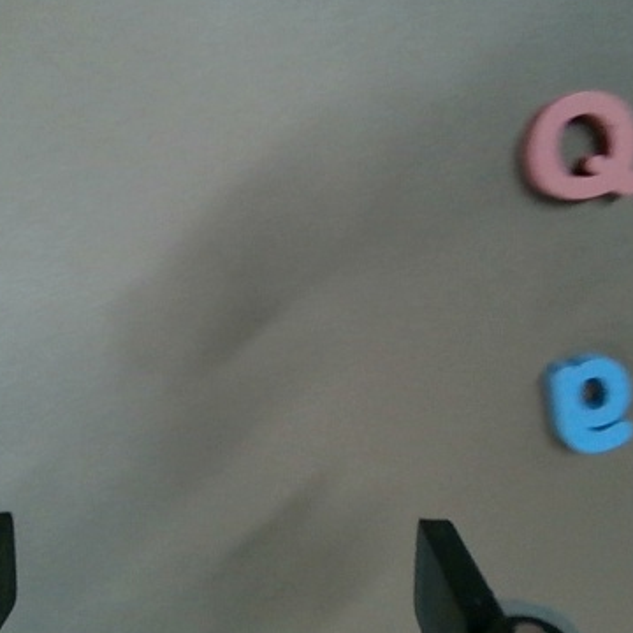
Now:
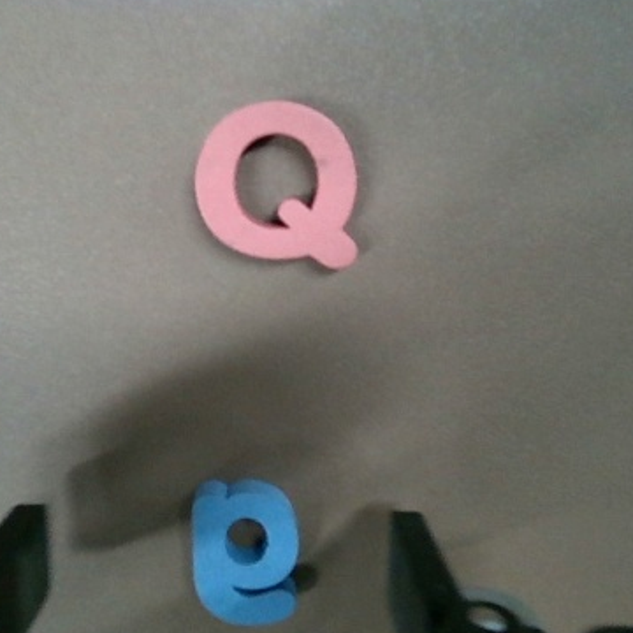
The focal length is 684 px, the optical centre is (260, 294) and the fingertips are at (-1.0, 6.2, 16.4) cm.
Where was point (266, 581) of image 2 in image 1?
[610, 418]
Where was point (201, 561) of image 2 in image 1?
[561, 415]
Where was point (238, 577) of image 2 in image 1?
[589, 420]
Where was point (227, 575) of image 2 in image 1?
[581, 420]
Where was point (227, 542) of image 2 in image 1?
[578, 397]
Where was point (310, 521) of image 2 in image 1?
out of view
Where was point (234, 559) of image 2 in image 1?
[585, 408]
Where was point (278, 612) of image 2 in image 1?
[622, 437]
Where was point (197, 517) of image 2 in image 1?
[553, 387]
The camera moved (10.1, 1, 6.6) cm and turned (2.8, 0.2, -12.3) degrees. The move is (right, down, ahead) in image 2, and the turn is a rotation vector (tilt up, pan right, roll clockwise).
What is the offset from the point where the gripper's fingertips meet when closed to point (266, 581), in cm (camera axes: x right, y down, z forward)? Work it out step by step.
Same point in image 1: (610, 418)
Lens distortion: small
With the camera's turn undone = (610, 418) rotated by (-2.8, -0.2, 12.3) degrees = (573, 525)
Disparity in x = 573 − 266 = 307 px
Pixels from centre = 573 − 260 = 313 px
Depth = (focal length × move right − pixels from centre × move ahead) ÷ disparity = (684 × 10.1 − 313 × 6.6) ÷ 307 = (6908.4 − 2065.8) ÷ 307 = 4842.6 ÷ 307 = 15.8 cm
Right of the camera = (x − centre x) × depth ÷ focal length = (266 − 260) × 15.8 ÷ 684 = 0.1 cm
Down from the camera = (y − centre y) × depth ÷ focal length = (581 − 294) × 15.8 ÷ 684 = 6.6 cm
From the fingertips = (right, down, depth) − fingertips = (0.1, 6.6, 15.8) − (-1.0, 6.2, 16.4) = (1.1, 0.4, -0.6) cm
If I closed now, would that point be between the fingertips? yes
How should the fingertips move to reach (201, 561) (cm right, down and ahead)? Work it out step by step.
Same point in image 1: (561, 415)
Lens distortion: small
With the camera's turn undone = (561, 415) rotated by (-2.8, -0.2, 12.3) degrees = (525, 511)
Disparity in x = 525 − 201 = 324 px
Pixels from centre = 525 − 260 = 265 px
Depth = (focal length × move right − pixels from centre × move ahead) ÷ disparity = (684 × 10.1 − 265 × 6.6) ÷ 324 = (6908.4 − 1749) ÷ 324 = 5159.4 ÷ 324 = 15.9 cm
Right of the camera = (x − centre x) × depth ÷ focal length = (201 − 260) × 15.9 ÷ 684 = -1.4 cm
Down from the camera = (y − centre y) × depth ÷ focal length = (561 − 294) × 15.9 ÷ 684 = 6.2 cm
From the fingertips = (right, down, depth) − fingertips = (-1.4, 6.2, 15.9) − (-1.0, 6.2, 16.4) = (-0.4, 0.0, -0.5) cm
If I closed now, would that point be between the fingertips? yes
